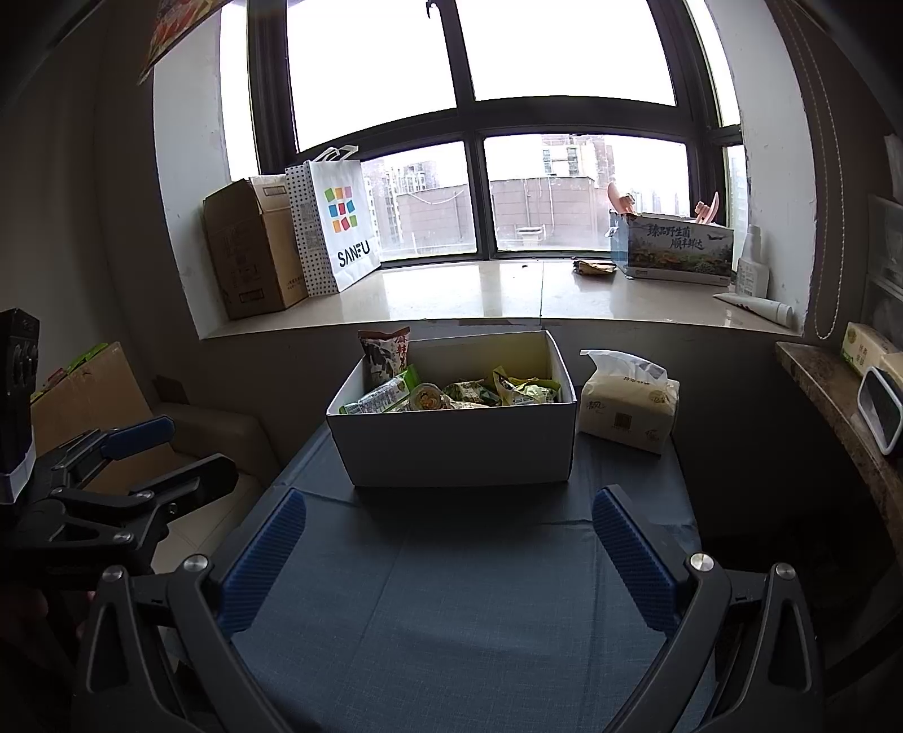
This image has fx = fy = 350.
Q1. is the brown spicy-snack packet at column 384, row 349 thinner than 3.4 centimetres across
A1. No

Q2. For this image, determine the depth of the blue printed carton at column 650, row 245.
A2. I'd say 67.1 centimetres.

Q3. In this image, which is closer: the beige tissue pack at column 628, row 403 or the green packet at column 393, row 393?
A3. The beige tissue pack is closer to the camera.

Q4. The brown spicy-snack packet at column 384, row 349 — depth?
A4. 52.3 centimetres from the camera.

